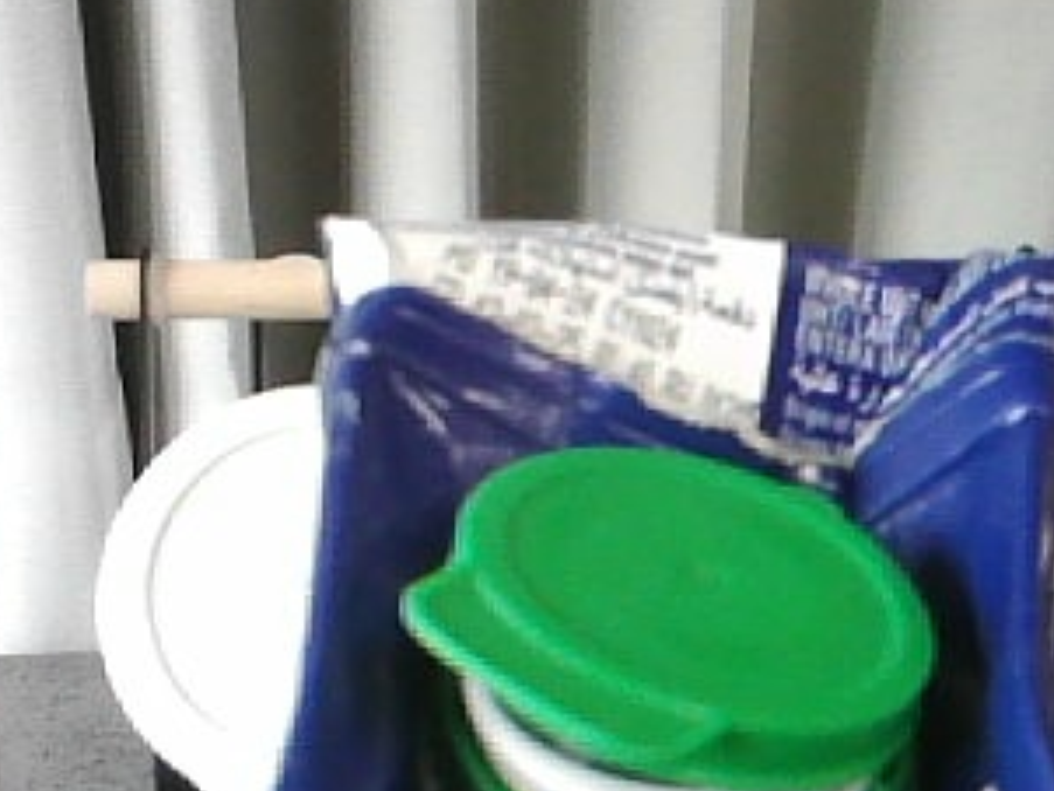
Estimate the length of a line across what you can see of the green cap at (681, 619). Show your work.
Real span ~ 2.8 cm
Opposite edges: (453, 548), (918, 693)
Span in the image = sqrt((918 - 453)**2 + (693 - 548)**2) = 487 px
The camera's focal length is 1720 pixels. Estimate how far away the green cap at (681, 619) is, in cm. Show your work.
Depth = focal length * real span / span in the image = 1720 * 2.8 / 487 = 9.9 cm
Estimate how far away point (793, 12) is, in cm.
57.4
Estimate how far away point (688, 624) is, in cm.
10.0
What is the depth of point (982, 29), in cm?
55.3
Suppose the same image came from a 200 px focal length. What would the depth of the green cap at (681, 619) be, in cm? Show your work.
Depth = focal length * real span / span in the image = 200 * 2.8 / 487 = 1.1 cm
